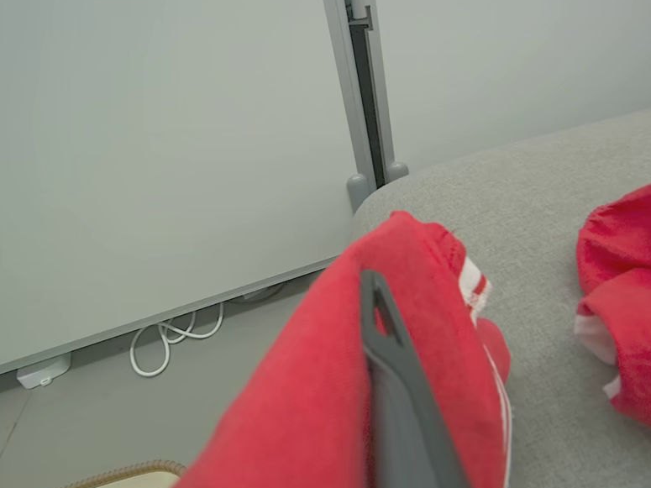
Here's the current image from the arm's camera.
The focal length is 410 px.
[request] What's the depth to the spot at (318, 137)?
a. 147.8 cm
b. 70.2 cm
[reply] b.
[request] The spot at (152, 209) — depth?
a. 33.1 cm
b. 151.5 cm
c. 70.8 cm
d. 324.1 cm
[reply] c.
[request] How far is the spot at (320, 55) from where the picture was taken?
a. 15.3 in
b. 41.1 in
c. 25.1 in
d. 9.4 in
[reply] c.
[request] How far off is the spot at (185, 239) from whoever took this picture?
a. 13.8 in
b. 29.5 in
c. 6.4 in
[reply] b.
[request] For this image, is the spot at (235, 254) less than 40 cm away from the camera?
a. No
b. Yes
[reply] a.
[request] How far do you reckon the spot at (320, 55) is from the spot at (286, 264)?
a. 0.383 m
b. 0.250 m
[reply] a.
